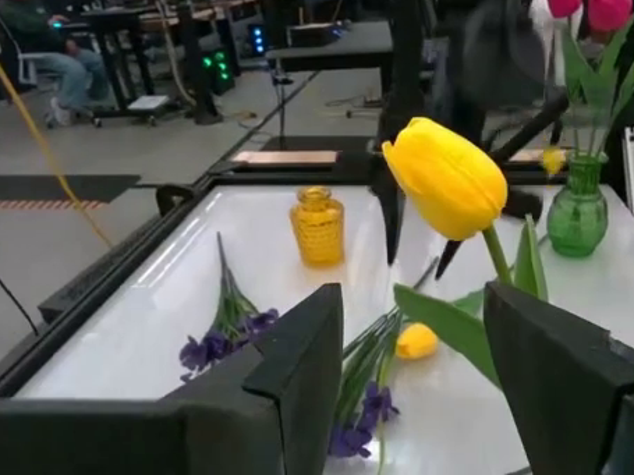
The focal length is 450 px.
Distance from the fingertips to the yellow tulip located at (450, 177): 59 mm.
